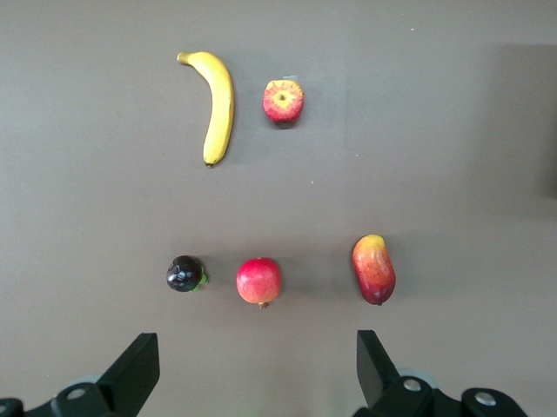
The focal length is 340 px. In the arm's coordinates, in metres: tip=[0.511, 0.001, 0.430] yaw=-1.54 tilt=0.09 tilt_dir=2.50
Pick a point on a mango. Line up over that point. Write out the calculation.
Mango: pixel (373, 269)
Where the gripper would land: (289, 207)
Offset right in the image ≈ 0.139 m
Offset up in the image ≈ -0.098 m
Image right, in the arm's axes = (cos(yaw), sin(yaw)) = (cos(-1.54), sin(-1.54)) = (0.031, -1.000)
Image up, in the arm's axes = (-sin(yaw), cos(yaw)) = (1.000, 0.031)
Move = offset right × image right + offset up × image up = 0.139 × (0.031, -1.000) + (-0.098) × (1.000, 0.031) = (-0.094, -0.142) m
Goal = tip + move = (0.511, 0.001) + (-0.094, -0.142) = (0.417, -0.141) m
Distance to move = √((-0.094)² + (-0.142)²) = 0.170 m
Lined up to begin with (within 0.02 m)? 0.170 ≥ 0.02, so no
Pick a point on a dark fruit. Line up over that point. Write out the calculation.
Dark fruit: pixel (184, 274)
Where the gripper would land: (289, 207)
Offset right in the image ≈ -0.176 m
Offset up in the image ≈ -0.102 m
Image right, in the arm's axes = (cos(yaw), sin(yaw)) = (cos(-1.54), sin(-1.54)) = (0.031, -1.000)
Image up, in the arm's axes = (-sin(yaw), cos(yaw)) = (1.000, 0.031)
Move = offset right × image right + offset up × image up = -0.176 × (0.031, -1.000) + (-0.102) × (1.000, 0.031) = (-0.107, 0.173) m
Goal = tip + move = (0.511, 0.001) + (-0.107, 0.173) = (0.404, 0.174) m
Distance to move = √((-0.107)² + 0.173²) = 0.203 m
Lined up to begin with (within 0.02 m)? 0.203 ≥ 0.02, so no
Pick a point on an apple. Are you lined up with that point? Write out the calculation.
Apple: pixel (284, 101)
Where the gripper would land: (289, 207)
Offset right in the image ≈ -0.003 m
Offset up in the image ≈ 0.173 m
Image right, in the arm's axes = (cos(yaw), sin(yaw)) = (cos(-1.54), sin(-1.54)) = (0.031, -1.000)
Image up, in the arm's axes = (-sin(yaw), cos(yaw)) = (1.000, 0.031)
Move = offset right × image right + offset up × image up = -0.003 × (0.031, -1.000) + 0.173 × (1.000, 0.031) = (0.173, 0.008) m
Goal = tip + move = (0.511, 0.001) + (0.173, 0.008) = (0.684, 0.009) m
Distance to move = √(0.173² + 0.008²) = 0.173 m
Lined up (within 0.02 m)? 0.173 ≥ 0.02, so no
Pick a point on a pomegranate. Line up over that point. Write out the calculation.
Pomegranate: pixel (259, 281)
Where the gripper would land: (289, 207)
Offset right in the image ≈ -0.048 m
Offset up in the image ≈ -0.111 m
Image right, in the arm's axes = (cos(yaw), sin(yaw)) = (cos(-1.54), sin(-1.54)) = (0.031, -1.000)
Image up, in the arm's axes = (-sin(yaw), cos(yaw)) = (1.000, 0.031)
Move = offset right × image right + offset up × image up = -0.048 × (0.031, -1.000) + (-0.111) × (1.000, 0.031) = (-0.112, 0.045) m
Goal = tip + move = (0.511, 0.001) + (-0.112, 0.045) = (0.399, 0.046) m
Distance to move = √((-0.112)² + 0.045²) = 0.121 m
Lined up to begin with (within 0.02 m)? 0.121 ≥ 0.02, so no
